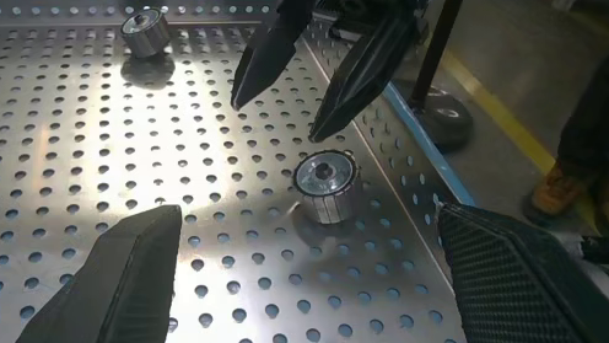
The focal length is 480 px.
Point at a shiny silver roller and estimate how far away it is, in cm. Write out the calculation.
Location: (146, 28)
Edges: (127, 42), (166, 23)
Apparent size = sqrt((166 - 127)**2 + (42 - 23)**2) = 43 px
Actual size ~ 3.3 cm
Distance = focal length * actual size / apparent size = 480 * 3.3 / 43 = 36.8 cm
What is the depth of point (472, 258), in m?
0.090
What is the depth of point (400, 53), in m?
0.231
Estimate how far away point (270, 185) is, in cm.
27.6
